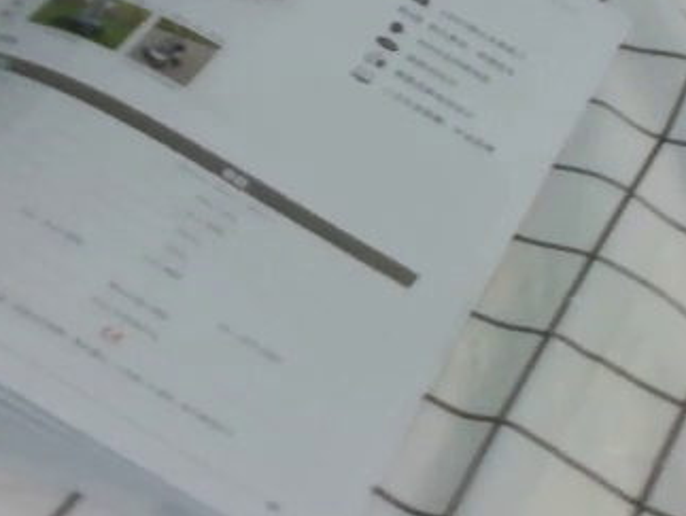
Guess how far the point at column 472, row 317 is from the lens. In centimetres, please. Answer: About 41.5 centimeters
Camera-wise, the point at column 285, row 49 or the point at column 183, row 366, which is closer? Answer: The point at column 183, row 366
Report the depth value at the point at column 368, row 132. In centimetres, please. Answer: About 45.3 centimeters
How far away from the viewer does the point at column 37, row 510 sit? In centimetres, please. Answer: About 35.5 centimeters
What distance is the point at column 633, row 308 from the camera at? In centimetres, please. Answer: About 42.4 centimeters
